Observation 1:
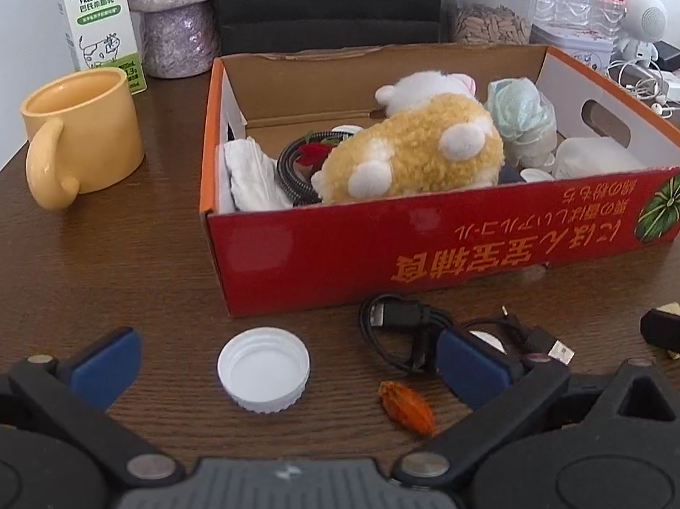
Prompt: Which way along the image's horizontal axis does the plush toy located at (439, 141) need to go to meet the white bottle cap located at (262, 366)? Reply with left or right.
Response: Left.

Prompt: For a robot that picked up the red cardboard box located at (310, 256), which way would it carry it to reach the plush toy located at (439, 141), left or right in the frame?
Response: Right.

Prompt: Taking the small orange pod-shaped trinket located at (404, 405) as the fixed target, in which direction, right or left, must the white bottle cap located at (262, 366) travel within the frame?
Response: Right.

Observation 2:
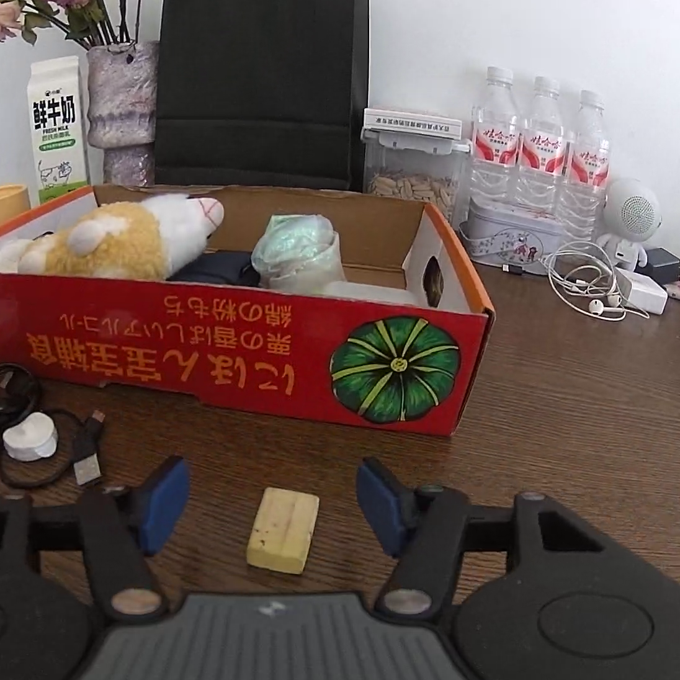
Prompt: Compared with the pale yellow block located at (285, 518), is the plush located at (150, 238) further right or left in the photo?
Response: Left.

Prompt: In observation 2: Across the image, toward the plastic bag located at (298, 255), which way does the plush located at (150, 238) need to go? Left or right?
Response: Right.

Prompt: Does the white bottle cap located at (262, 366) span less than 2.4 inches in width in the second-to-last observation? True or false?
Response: True.

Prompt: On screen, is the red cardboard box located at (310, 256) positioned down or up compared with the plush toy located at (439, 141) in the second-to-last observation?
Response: Down.

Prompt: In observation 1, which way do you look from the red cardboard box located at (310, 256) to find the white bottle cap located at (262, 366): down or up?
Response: Down.

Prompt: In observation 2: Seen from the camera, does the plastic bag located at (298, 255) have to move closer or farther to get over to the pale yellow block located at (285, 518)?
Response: Closer.

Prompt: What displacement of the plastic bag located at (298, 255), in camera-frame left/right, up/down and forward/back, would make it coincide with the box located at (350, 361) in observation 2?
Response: 1 inch to the right, 3 inches down and 3 inches back.

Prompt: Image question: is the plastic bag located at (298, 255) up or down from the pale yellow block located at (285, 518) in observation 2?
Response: Up.

